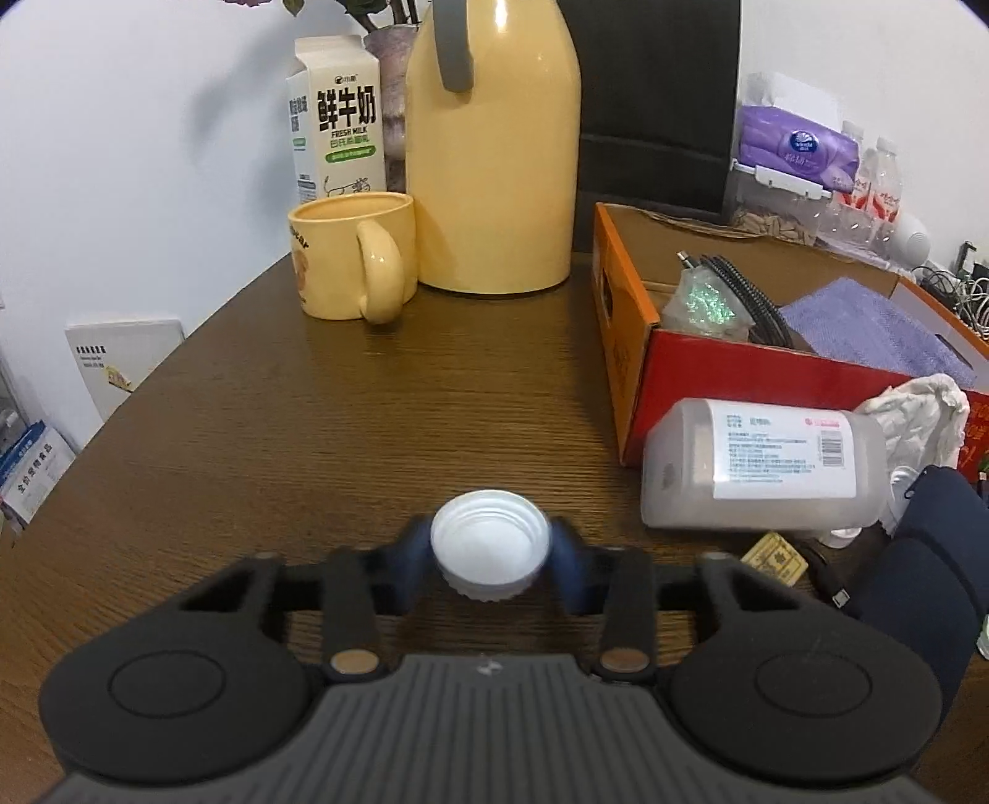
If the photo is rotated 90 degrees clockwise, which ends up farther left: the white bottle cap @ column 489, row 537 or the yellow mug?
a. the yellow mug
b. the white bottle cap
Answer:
b
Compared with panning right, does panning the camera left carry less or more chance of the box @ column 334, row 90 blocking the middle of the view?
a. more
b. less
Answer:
a
